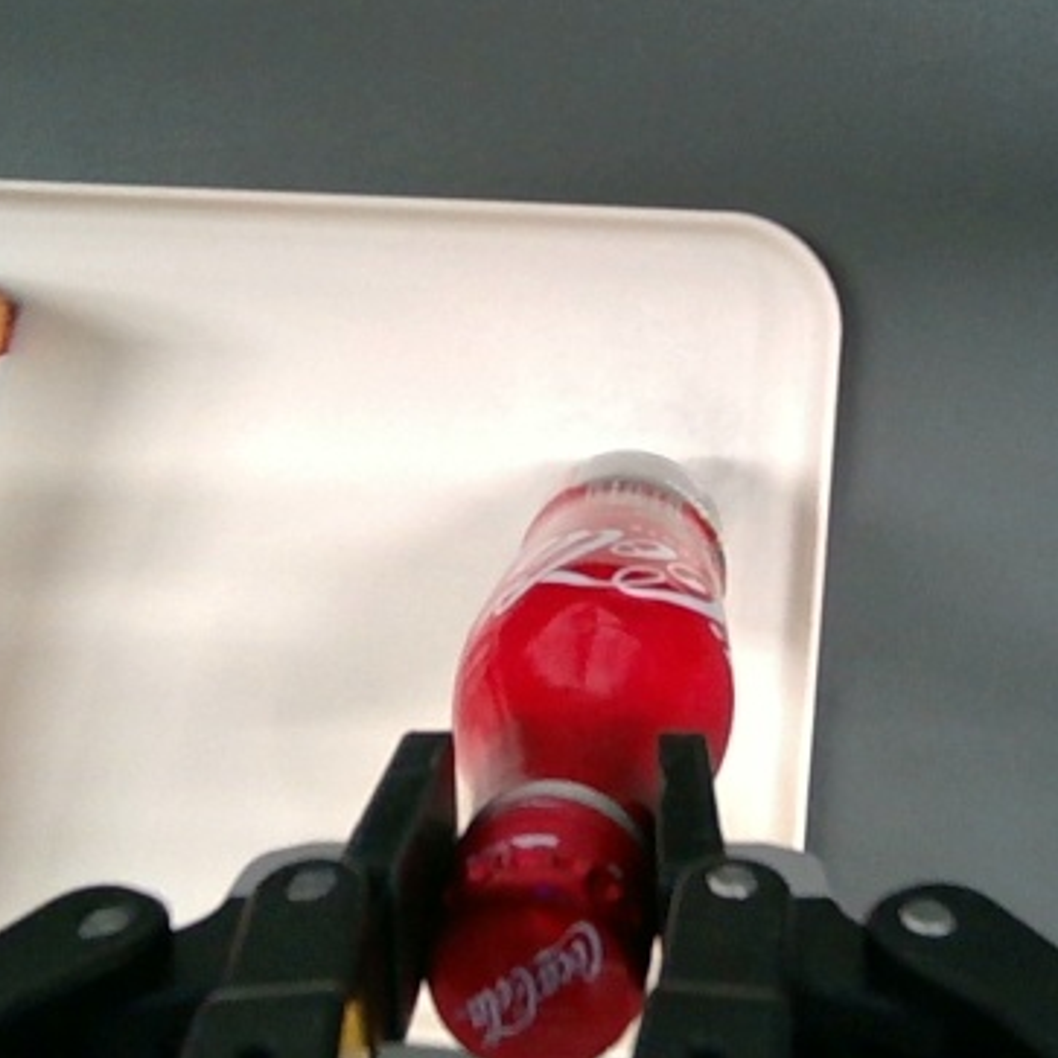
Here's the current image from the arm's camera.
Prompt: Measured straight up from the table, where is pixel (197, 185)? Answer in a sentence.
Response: It's 0 inches up.

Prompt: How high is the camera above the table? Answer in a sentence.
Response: It's 14 inches up.

